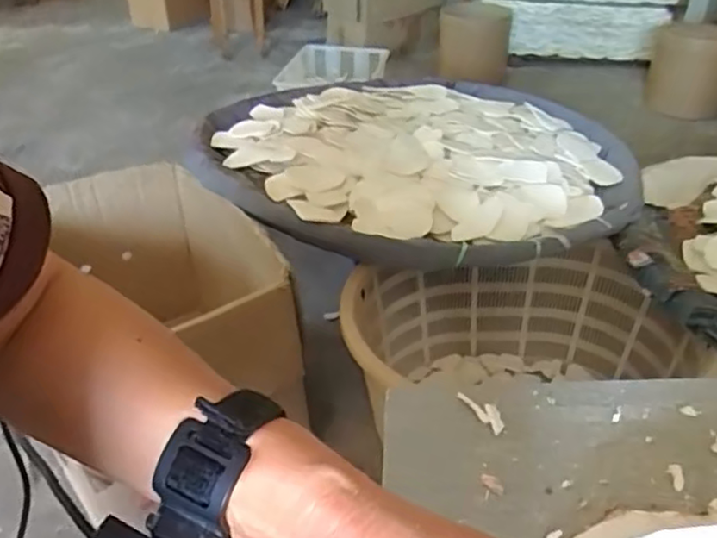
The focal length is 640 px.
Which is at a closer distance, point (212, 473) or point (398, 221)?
point (212, 473)

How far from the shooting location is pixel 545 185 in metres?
1.15

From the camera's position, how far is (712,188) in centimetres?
122.1

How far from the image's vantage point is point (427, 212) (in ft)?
3.69

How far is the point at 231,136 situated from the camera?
1.38 metres

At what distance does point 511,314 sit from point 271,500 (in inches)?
40.86

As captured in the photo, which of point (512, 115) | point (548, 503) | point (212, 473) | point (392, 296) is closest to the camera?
point (212, 473)

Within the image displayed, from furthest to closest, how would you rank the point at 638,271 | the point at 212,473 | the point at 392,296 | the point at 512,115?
the point at 512,115 → the point at 392,296 → the point at 638,271 → the point at 212,473

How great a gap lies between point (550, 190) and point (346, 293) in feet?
1.38

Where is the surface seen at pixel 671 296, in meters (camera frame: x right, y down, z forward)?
(0.472, 0.040, 0.948)

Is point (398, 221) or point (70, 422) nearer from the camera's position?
point (70, 422)

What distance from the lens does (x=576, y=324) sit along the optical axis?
4.014 ft

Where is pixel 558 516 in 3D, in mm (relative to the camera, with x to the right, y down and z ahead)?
(126, 154, 405)

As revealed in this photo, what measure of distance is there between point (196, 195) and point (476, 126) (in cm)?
63.6

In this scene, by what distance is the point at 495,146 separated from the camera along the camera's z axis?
1342 millimetres

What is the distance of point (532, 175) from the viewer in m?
1.17

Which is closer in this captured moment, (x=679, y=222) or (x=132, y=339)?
(x=132, y=339)

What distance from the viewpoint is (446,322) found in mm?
1259

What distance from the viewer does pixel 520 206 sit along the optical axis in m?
1.12

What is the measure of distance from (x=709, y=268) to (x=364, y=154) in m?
0.68

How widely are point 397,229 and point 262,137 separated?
18.56 inches

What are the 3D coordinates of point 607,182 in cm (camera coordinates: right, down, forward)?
(49.4, -17.3, 124.8)
